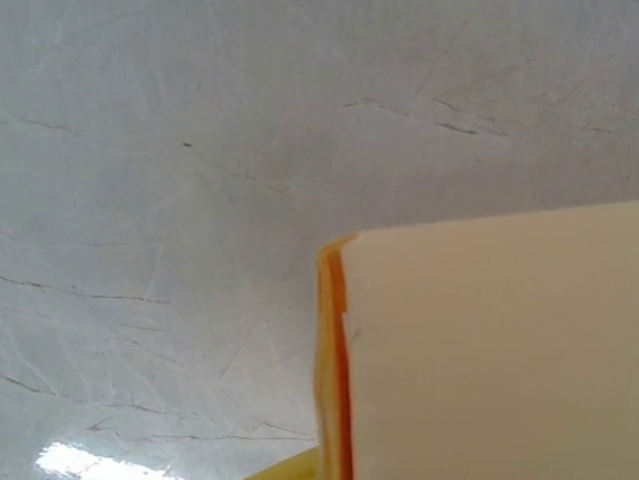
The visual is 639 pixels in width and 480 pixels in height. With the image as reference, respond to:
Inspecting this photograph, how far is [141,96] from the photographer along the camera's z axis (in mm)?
123

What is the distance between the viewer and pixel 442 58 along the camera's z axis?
12.8 cm

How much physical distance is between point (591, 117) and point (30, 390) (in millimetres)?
148

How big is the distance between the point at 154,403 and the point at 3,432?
0.034 m

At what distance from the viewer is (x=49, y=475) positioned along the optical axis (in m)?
0.131

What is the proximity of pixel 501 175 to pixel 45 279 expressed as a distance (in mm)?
108

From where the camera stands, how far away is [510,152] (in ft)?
0.433

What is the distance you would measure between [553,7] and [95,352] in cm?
13.4

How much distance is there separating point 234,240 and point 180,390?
0.038 metres

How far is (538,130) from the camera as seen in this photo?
0.433ft

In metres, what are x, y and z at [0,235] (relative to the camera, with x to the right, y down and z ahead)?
(-0.068, -0.001, 0.124)

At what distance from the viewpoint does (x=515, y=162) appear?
0.434 ft

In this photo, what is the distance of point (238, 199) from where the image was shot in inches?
5.03

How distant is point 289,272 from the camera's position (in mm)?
131

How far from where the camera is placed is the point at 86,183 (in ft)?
0.408

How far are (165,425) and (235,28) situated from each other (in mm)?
92

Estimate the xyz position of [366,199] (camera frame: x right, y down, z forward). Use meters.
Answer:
(0.011, -0.009, 0.130)

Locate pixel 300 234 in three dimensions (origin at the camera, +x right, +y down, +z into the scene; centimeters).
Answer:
(-0.4, -0.1, 13.0)
